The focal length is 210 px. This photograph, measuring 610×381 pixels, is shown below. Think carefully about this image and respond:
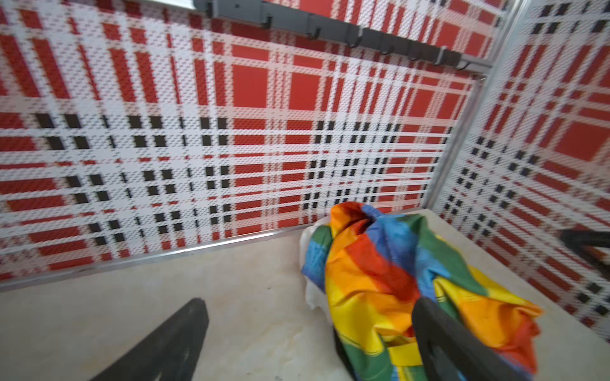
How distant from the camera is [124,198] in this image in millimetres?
429

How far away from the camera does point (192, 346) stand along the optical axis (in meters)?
0.086

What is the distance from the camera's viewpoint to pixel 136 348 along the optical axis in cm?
6.6

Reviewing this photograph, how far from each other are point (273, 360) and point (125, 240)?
15.81 inches

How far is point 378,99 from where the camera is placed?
21.66 inches

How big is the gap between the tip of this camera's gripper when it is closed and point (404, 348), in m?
0.282

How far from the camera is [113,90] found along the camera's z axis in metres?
0.340

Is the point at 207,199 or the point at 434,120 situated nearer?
the point at 207,199

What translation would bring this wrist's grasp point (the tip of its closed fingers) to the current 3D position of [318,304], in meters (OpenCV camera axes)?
(0.021, 0.161, 0.325)

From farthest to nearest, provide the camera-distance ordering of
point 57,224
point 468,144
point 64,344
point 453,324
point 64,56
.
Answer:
point 468,144
point 57,224
point 64,344
point 64,56
point 453,324

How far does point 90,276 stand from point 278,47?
0.550m

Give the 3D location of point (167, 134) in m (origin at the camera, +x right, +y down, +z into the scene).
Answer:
(-0.267, -0.096, 0.403)

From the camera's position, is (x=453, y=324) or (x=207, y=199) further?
(x=207, y=199)

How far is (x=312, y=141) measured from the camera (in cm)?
54.2

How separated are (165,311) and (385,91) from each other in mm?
649

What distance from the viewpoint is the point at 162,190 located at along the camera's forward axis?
0.453 m

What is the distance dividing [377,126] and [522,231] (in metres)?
0.492

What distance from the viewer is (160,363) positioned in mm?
70

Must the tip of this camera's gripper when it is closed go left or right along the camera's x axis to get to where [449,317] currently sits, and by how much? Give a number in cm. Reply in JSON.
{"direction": "right", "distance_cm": 5.2}

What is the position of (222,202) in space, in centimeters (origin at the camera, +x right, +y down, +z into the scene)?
(-21.2, 3.1, 52.8)

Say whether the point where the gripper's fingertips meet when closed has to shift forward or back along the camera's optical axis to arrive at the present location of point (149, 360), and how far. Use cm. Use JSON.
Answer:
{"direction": "back", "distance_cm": 2.9}

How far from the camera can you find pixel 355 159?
24.79 inches

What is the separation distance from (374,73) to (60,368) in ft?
2.414

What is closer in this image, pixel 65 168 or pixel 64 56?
pixel 64 56

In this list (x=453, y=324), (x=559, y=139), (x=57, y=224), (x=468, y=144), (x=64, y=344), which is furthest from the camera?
(x=468, y=144)

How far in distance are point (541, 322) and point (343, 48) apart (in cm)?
70.0

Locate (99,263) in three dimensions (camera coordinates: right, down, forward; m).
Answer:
(-0.447, 0.149, 0.454)
